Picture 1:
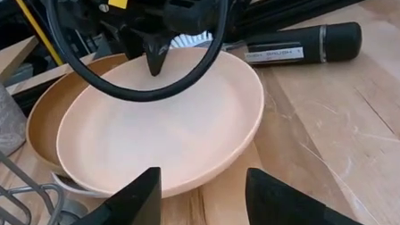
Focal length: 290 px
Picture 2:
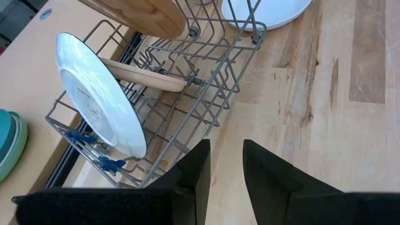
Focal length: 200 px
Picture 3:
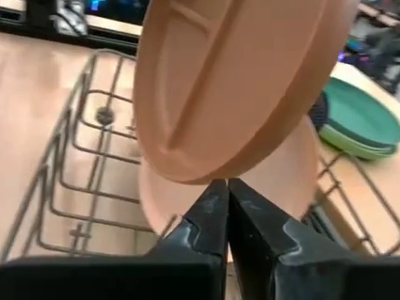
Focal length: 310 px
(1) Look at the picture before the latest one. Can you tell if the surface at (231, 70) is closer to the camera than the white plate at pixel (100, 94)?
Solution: no
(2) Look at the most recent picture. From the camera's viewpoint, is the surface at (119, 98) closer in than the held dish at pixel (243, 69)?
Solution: no
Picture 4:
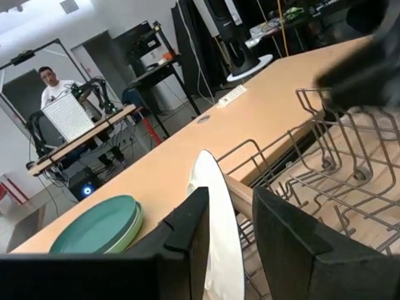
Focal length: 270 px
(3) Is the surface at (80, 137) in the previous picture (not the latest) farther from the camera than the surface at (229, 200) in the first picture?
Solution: yes
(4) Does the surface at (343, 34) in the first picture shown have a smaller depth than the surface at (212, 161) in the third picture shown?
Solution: no
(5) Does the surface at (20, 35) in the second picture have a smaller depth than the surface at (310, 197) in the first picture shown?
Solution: no
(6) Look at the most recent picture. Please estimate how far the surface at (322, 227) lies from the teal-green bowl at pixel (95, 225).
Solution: around 0.829 m
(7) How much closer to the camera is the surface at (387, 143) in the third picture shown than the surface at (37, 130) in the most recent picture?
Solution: 2.350 m
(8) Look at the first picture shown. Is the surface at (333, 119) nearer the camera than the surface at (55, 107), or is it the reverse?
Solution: the surface at (333, 119)
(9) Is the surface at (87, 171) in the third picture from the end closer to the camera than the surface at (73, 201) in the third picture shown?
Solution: no
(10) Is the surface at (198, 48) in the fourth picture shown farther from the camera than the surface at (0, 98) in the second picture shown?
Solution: yes
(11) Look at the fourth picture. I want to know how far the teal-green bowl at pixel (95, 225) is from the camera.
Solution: around 0.797 m
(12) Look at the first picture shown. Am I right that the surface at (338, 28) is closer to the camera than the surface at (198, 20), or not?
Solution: no
